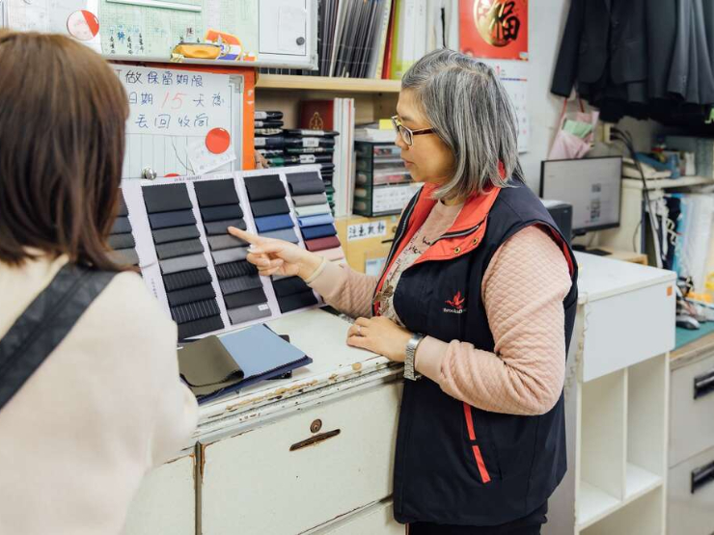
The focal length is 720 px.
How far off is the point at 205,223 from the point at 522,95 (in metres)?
1.72

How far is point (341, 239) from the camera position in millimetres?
2088

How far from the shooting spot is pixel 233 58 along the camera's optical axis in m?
1.56

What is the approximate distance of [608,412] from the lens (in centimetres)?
207

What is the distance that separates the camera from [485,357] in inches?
48.1

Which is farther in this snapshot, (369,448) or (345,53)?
(345,53)

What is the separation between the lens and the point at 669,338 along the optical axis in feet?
6.66

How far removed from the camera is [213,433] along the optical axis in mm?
1109

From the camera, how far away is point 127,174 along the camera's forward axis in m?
1.50

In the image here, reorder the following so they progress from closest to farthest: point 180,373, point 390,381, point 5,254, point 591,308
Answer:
point 5,254
point 180,373
point 390,381
point 591,308

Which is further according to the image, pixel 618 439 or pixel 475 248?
pixel 618 439

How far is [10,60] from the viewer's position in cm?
68

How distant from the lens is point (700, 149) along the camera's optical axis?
323 centimetres

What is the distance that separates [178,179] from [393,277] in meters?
0.49

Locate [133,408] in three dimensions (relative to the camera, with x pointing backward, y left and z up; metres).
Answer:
(-0.71, 0.22, -0.14)

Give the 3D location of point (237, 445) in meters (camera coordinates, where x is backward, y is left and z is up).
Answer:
(-1.14, 0.19, -0.28)

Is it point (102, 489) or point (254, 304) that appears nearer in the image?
point (102, 489)

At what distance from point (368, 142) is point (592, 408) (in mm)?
1025

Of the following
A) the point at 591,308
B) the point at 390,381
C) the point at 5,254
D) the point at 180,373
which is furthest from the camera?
the point at 591,308

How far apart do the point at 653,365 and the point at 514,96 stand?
3.83 feet

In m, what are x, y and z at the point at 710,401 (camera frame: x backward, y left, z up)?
(-2.34, -1.15, -0.44)

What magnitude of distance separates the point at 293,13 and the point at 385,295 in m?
0.70

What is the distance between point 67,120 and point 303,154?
4.22ft
